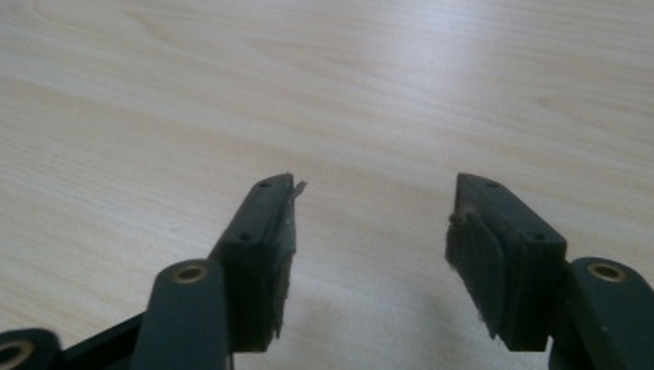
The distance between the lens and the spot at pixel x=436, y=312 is 129 millimetres.
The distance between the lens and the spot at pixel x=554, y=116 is 175 millimetres.
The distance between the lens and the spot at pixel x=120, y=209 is 157 millimetres.
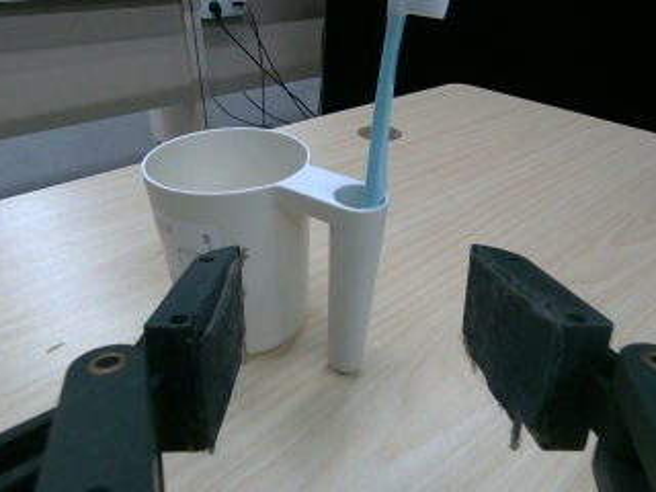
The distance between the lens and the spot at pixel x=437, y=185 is 388 millimetres.
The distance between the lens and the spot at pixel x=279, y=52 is 1544 millimetres.
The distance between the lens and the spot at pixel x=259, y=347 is 226 millimetres.
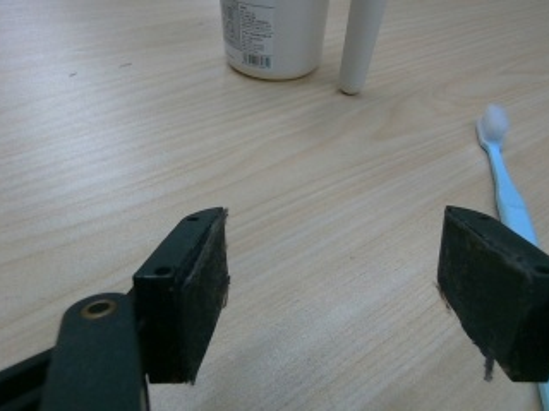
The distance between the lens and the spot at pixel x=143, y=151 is 193 millimetres.
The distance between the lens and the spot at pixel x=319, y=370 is 118 millimetres.
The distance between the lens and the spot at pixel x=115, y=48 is 278 millimetres.
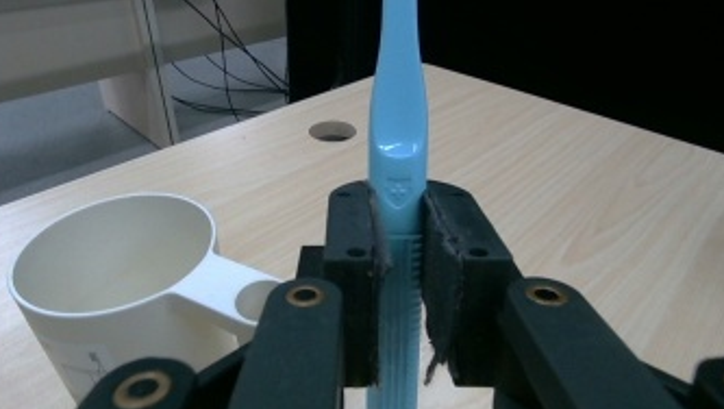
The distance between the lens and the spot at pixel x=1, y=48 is 1145 millimetres.
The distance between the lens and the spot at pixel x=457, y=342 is 78 millimetres.
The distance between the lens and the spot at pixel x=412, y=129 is 92 millimetres.
